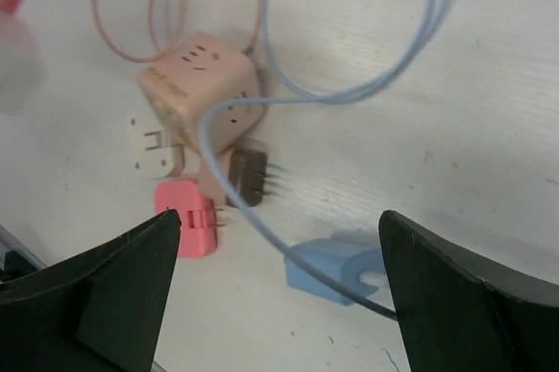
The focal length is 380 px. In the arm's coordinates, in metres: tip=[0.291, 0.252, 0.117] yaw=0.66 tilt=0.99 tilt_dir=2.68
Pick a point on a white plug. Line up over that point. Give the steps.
White plug: at (157, 154)
Spot straight below the gripper: (375, 198)
Error right in the picture ≈ -0.184 m
Error up in the picture ≈ 0.031 m
Picture right, in the arm's axes = (cos(yaw), sin(yaw)) = (cos(0.66), sin(0.66)) = (0.790, 0.613)
Picture up, in the arm's axes = (-sin(yaw), cos(yaw)) = (-0.613, 0.790)
Move = error right · picture right + error up · picture up = -0.184 · (0.790, 0.613) + 0.031 · (-0.613, 0.790) = (-0.164, -0.088) m
Target = tip + move = (0.291, 0.252) + (-0.164, -0.088) = (0.127, 0.164) m
Distance to move = √((-0.164)² + (-0.088)²) = 0.186 m
Lined up before moving (within 0.02 m)? 0.186 ≥ 0.02, so no
